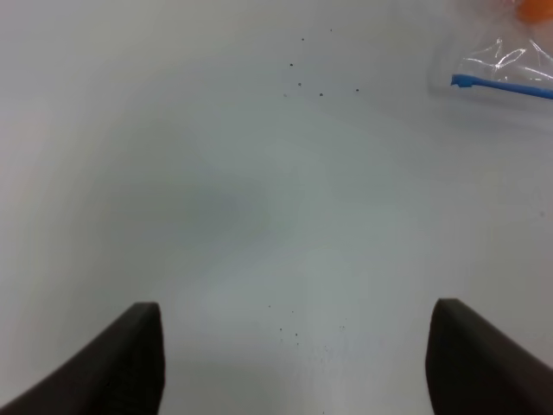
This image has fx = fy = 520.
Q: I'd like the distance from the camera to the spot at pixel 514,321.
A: Around 36.5 centimeters.
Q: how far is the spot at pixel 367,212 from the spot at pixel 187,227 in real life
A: Around 14.3 centimeters.
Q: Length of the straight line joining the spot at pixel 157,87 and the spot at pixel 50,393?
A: Around 44.5 centimeters.
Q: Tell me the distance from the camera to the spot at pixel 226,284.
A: Around 38.7 centimeters.
